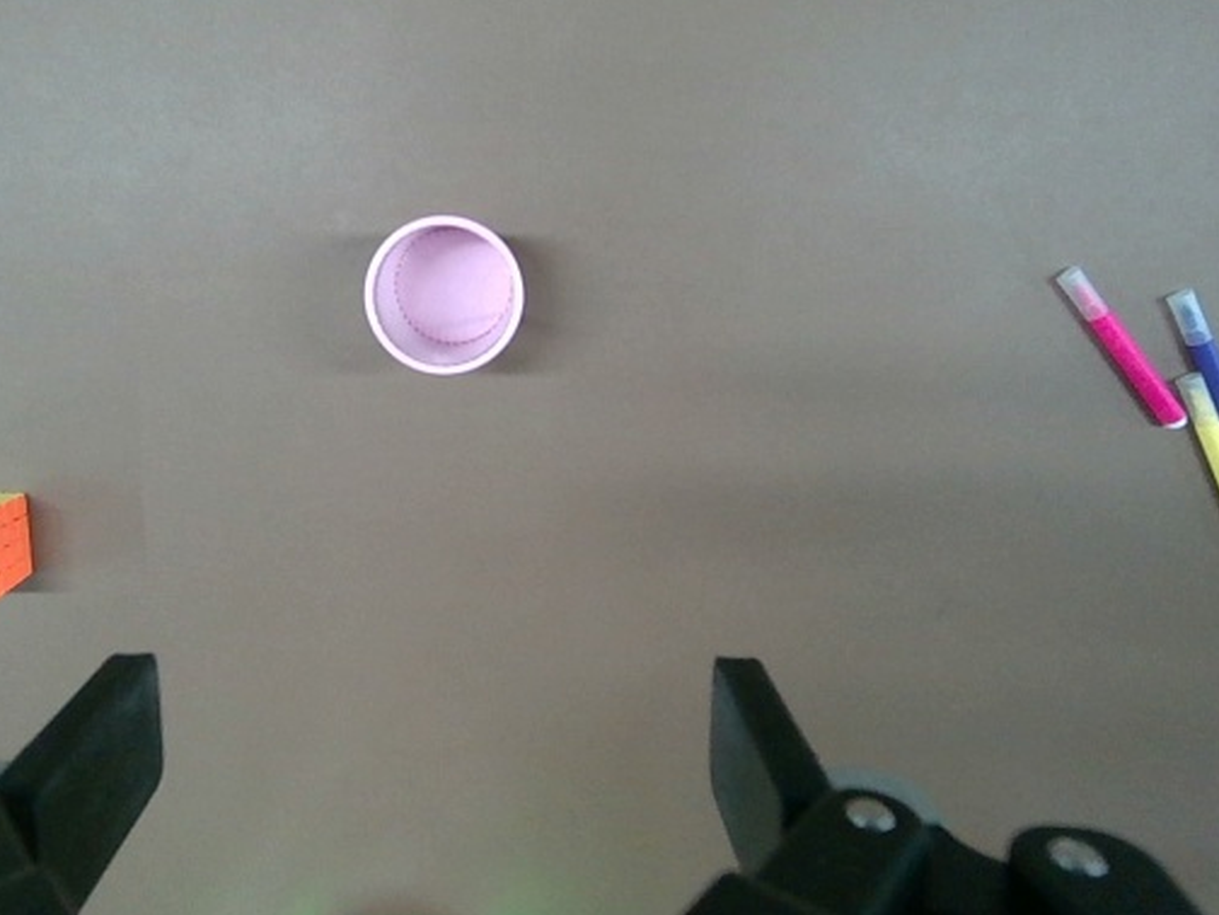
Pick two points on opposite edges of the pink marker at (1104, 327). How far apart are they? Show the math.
Actual size ≈ 13.4 cm
Opposite edges: (1064, 272), (1179, 428)
Apparent size = √((1179 - 1064)² + (428 - 272)²) = 194 px
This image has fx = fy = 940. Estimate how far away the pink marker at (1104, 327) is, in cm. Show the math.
Depth = focal length × actual size / apparent size = 940 × 13.4 / 194 = 64.9 cm
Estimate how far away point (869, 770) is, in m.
0.671
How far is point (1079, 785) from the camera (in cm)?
67.1
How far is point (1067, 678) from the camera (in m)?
0.660
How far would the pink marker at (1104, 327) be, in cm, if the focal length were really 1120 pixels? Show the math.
Depth = focal length × actual size / apparent size = 1120 × 13.4 / 194 = 77.4 cm
